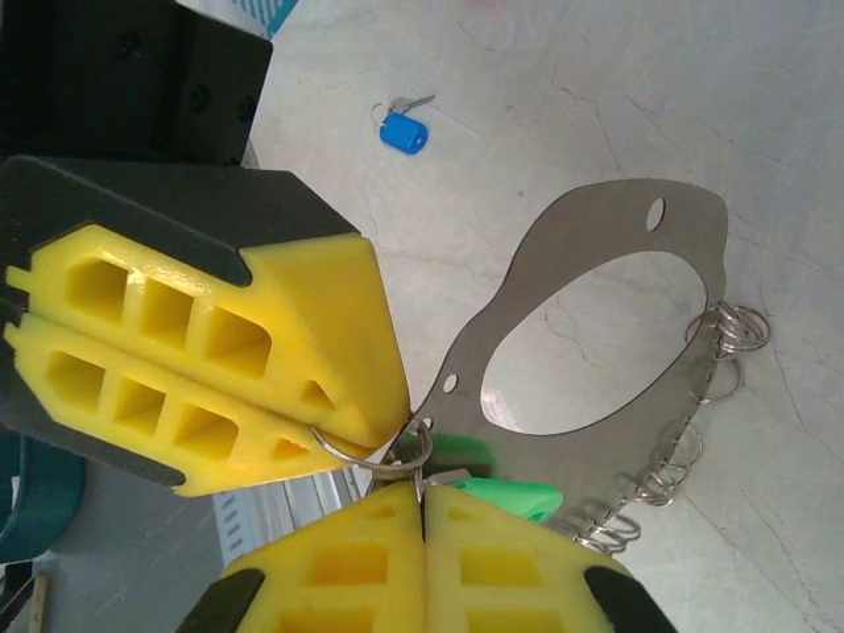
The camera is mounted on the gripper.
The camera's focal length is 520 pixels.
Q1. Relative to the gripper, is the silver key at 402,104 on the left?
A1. yes

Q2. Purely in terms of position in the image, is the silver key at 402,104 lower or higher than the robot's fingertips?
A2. higher

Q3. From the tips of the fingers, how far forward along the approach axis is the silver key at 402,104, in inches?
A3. 13.3

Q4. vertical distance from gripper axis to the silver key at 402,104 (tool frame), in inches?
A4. 1.8 up

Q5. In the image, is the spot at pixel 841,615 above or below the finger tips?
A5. below

